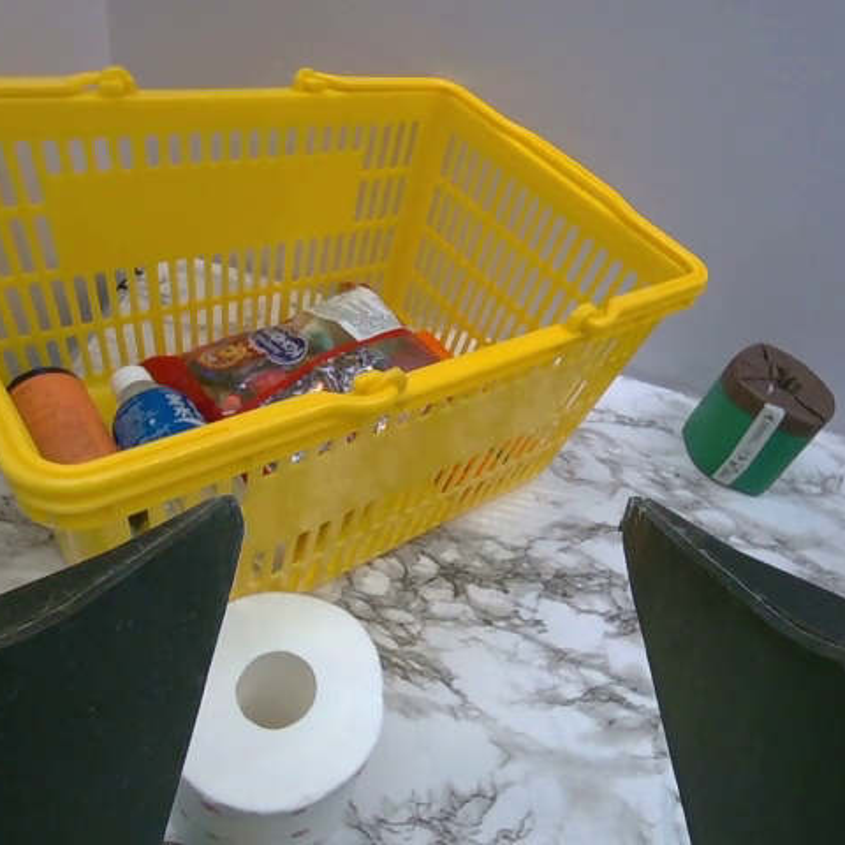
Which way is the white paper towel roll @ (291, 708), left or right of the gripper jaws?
left
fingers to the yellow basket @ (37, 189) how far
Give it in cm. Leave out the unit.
44.0
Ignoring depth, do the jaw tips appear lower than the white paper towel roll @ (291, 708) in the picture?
no
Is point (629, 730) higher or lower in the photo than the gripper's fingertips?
lower
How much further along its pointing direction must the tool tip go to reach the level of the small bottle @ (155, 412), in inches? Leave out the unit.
9.6
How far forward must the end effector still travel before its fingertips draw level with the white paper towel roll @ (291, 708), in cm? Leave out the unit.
3.2
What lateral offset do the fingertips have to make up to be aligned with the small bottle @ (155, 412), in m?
0.211 to the left
